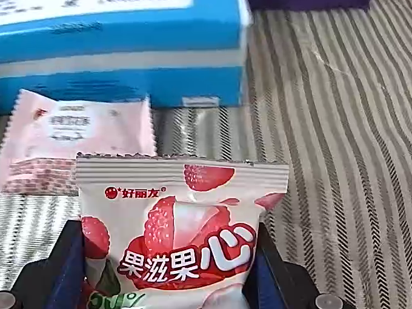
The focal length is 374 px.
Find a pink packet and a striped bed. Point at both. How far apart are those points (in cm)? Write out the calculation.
Pink packet: at (73, 141), depth ≈ 16.2 cm
Striped bed: at (369, 147), depth ≈ 16.5 cm
Difference in the image plane ≈ 14.2 cm
Depth difference = 16.5 - 16.2 = 0.3 cm
Distance = √(difference in the image plane² + depth difference²) = √(14.2² + 0.3²) = 14.2 cm
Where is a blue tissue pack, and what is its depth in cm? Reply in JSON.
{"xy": [97, 25], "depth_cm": 15.0}
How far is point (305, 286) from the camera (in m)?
0.083
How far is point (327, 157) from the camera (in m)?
0.164
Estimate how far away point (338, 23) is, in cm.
22.4
